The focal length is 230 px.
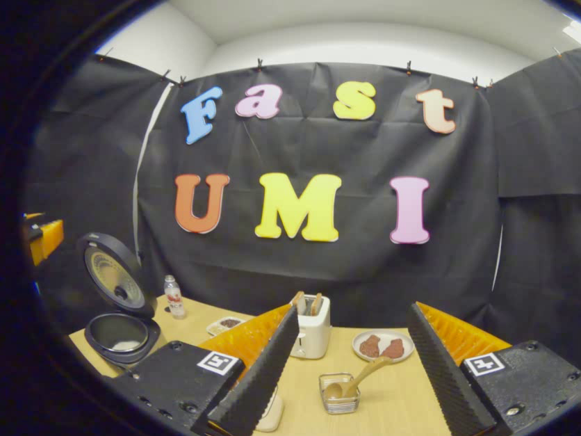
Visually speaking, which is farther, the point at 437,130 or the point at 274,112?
the point at 274,112

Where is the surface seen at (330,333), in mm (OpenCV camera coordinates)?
(111, 452, 677)

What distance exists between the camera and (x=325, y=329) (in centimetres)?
58.8

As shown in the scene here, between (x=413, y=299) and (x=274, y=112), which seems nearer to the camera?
(x=413, y=299)

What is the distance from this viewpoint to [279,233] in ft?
3.141

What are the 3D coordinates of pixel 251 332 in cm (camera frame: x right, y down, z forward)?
(-2.6, 7.0, 10.9)

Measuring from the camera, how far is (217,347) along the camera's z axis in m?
0.089

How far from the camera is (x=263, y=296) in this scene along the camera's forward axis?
3.077 feet

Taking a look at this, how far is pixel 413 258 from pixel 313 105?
918 mm

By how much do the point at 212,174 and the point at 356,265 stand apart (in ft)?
2.607

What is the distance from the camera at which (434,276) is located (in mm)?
760

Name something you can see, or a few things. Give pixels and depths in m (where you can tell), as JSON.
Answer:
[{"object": "wooden worktop", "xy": [385, 418]}, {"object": "small bottle", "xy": [174, 297], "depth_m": 0.725}, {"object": "white toaster", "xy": [311, 325], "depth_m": 0.526}, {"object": "small tray", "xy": [224, 324], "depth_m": 0.736}, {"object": "clear chopstick holder", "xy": [339, 393]}]

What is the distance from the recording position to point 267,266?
0.945 m

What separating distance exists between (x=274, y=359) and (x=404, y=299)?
895mm

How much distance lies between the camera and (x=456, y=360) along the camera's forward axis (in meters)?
0.057

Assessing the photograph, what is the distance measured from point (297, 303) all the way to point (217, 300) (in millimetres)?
545

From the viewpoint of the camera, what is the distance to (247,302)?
952mm
